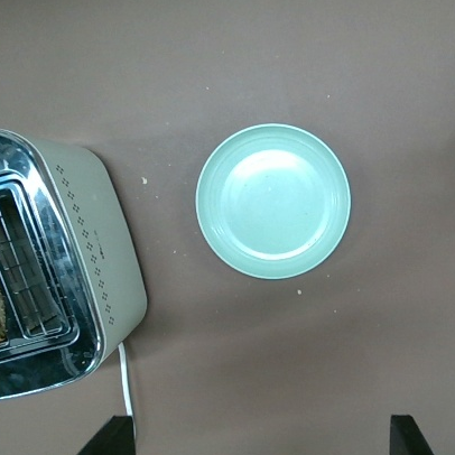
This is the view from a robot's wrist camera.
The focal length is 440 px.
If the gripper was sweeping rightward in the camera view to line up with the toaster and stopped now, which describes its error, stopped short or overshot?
Overshot.
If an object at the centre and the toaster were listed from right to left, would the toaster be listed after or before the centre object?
After.
